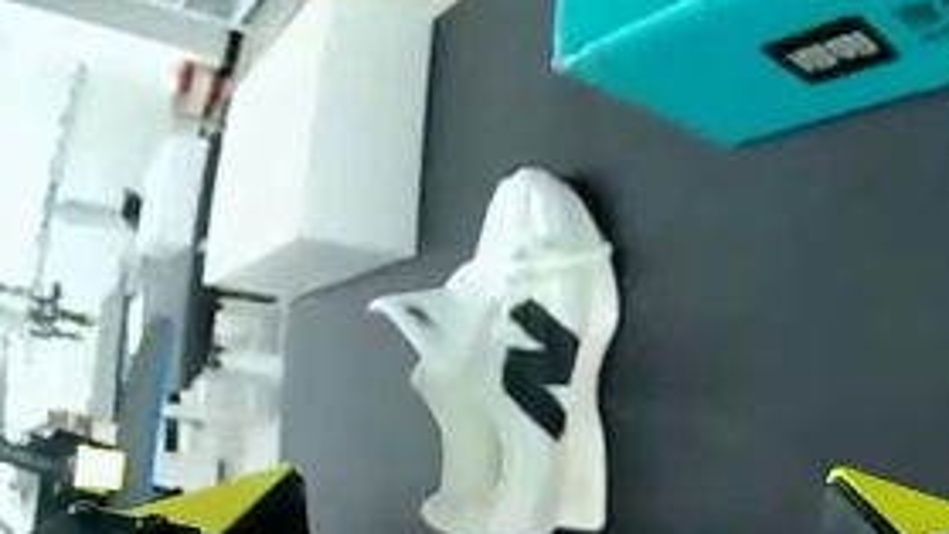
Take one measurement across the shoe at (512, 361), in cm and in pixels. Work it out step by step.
Actual size ~ 14.8 cm
Endpoints: (412, 386), (611, 338)
Size in pixels = sqrt((611 - 412)**2 + (386 - 338)**2) = 205 px
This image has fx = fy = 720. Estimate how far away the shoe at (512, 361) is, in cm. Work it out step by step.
Distance from the camera = focal length * actual size / size in pixels = 720 * 14.8 / 205 = 52.0 cm
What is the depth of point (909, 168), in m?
0.377
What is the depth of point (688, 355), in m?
0.472
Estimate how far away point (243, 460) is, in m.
3.352
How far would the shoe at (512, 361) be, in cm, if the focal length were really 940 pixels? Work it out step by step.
Distance from the camera = focal length * actual size / size in pixels = 940 * 14.8 / 205 = 67.9 cm
